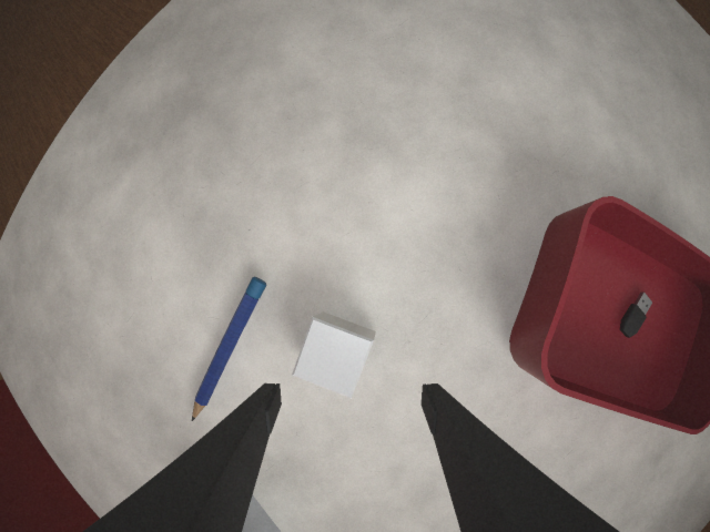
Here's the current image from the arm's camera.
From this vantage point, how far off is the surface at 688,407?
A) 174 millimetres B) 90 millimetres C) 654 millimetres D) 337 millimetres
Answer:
A) 174 millimetres
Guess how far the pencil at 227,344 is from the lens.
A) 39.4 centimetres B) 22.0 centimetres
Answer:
B) 22.0 centimetres
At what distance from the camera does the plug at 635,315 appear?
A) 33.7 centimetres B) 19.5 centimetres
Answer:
B) 19.5 centimetres
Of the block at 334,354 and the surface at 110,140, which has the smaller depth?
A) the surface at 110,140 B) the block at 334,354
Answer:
B) the block at 334,354
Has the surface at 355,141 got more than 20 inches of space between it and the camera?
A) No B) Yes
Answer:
A) No
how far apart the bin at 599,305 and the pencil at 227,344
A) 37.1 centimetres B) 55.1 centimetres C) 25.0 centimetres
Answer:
C) 25.0 centimetres
